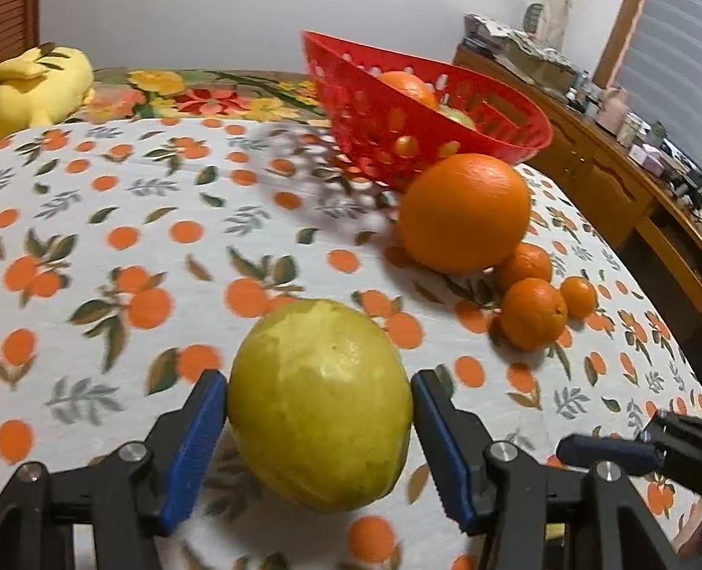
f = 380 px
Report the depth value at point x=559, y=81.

Approximately 147.4 centimetres

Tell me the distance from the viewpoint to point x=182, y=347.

Approximately 16.4 centimetres

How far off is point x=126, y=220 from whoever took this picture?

Approximately 20.7 centimetres

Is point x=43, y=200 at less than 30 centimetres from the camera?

Yep

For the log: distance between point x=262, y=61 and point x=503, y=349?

Approximately 209.0 centimetres

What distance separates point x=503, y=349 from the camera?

Approximately 22.5 centimetres

